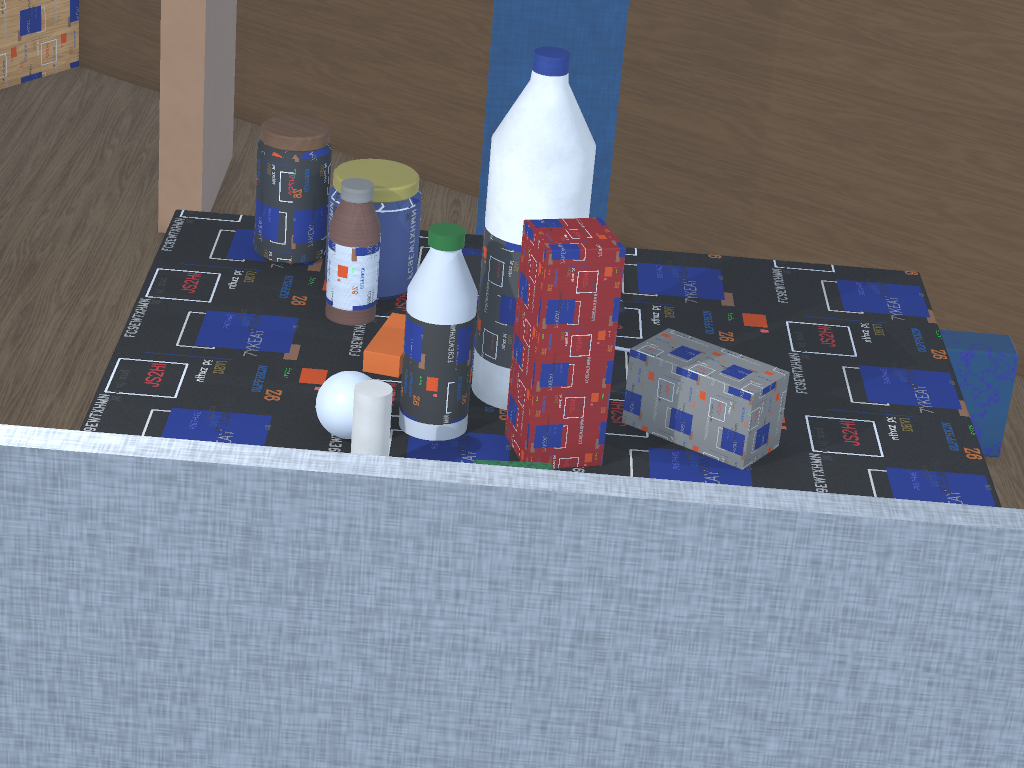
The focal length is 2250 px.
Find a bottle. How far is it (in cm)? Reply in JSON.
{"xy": [353, 256], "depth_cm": 205.2}
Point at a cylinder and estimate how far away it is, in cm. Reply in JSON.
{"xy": [371, 418], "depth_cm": 177.4}
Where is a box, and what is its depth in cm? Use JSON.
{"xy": [564, 341], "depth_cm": 180.8}
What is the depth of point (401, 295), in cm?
215.2
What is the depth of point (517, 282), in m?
1.90
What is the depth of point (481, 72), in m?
4.89
